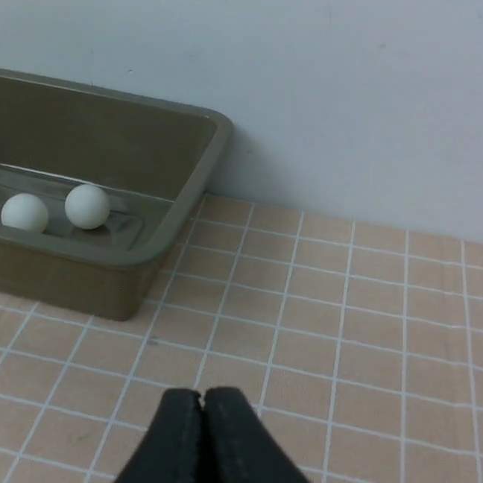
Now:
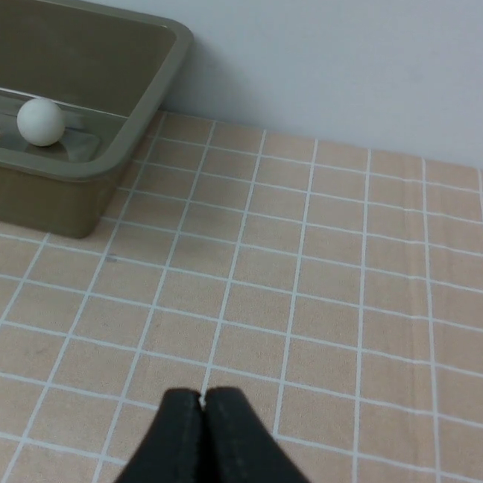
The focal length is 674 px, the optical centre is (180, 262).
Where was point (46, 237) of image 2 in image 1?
[90, 319]
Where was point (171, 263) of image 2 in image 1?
[211, 346]
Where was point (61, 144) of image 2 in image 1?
[106, 227]
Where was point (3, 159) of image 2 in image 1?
[52, 250]
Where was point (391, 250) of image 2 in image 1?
[433, 335]
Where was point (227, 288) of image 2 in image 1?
[267, 373]
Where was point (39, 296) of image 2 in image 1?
[82, 380]
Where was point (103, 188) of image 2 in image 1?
[145, 274]
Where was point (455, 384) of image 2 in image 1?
out of view
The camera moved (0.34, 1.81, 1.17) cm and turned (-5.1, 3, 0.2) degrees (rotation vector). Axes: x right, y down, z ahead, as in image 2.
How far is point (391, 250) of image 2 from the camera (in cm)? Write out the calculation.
Same point in image 1: (433, 335)
Lens distortion: small
Without the rotation = (433, 335) rotated by (5.1, -3, -0.2) degrees = (392, 273)
Disparity in y = 273 - 250 = 23 px
Pixels from centre = 273 - 262 = 11 px
Depth = (focal length * move down - pixels from centre * move ahead) / disparity = (674 * 1.81 - 11 * 1.17) / 23 = (1219.94 - 12.87) / 23 = 1207.07 / 23 = 52.5 cm
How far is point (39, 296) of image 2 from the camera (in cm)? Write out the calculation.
Same point in image 1: (82, 380)
Lens distortion: small
Without the rotation = (82, 380) rotated by (5.1, -3, -0.2) degrees = (47, 320)
Disparity in y = 320 - 296 = 24 px
Pixels from centre = 320 - 262 = 58 px
Depth = (focal length * move down - pixels from centre * move ahead) / disparity = (674 * 1.81 - 58 * 1.17) / 24 = (1219.94 - 67.86) / 24 = 1152.08 / 24 = 48.0 cm
